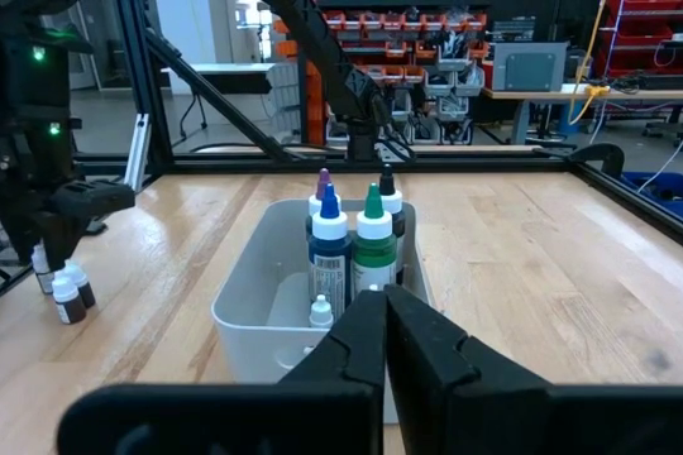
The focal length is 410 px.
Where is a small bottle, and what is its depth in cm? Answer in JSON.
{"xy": [70, 307], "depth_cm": 35.4}
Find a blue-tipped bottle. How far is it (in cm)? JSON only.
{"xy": [329, 240], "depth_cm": 31.5}
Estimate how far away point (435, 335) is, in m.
0.07
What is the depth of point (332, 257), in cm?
31.9
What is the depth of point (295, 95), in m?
2.62
